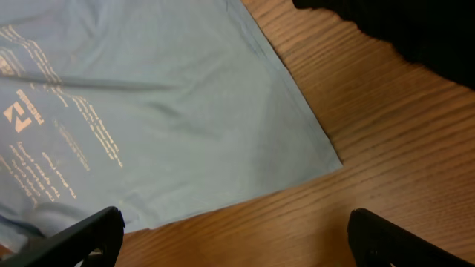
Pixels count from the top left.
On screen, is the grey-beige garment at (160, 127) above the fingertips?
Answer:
Yep
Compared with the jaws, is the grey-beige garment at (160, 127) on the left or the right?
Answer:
Left
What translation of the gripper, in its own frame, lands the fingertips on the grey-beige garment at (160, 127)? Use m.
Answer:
Left 0.094 metres / down 0.047 metres / forward 0.203 metres
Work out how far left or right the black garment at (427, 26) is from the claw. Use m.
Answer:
Right 0.144 metres
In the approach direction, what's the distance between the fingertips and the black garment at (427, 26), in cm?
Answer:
12.5 centimetres
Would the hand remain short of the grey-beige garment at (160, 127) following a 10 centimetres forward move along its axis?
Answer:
Yep
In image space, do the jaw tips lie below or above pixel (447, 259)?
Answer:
Above
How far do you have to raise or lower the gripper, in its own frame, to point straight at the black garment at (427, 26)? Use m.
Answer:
Up 0.069 metres
